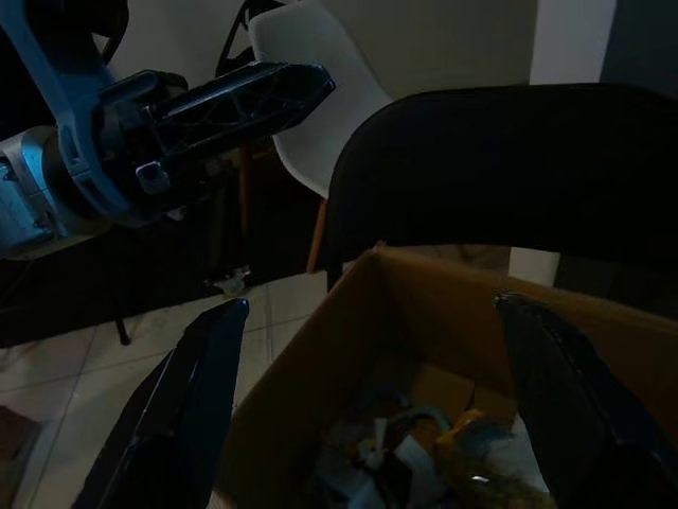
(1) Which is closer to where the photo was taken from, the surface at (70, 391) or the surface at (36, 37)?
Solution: the surface at (36, 37)
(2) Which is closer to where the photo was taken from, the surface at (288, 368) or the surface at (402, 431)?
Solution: the surface at (288, 368)
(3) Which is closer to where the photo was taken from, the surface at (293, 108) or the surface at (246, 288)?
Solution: the surface at (293, 108)
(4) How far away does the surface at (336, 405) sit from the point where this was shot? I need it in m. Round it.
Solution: 0.51 m
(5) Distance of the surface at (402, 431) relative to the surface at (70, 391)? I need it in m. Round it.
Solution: 1.00 m
